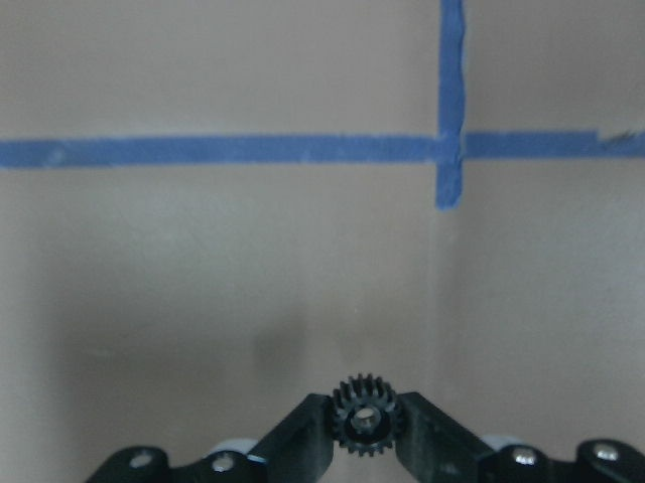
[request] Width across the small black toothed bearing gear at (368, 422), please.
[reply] 21 millimeters
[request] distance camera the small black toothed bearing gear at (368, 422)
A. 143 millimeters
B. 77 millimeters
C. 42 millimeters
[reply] A.
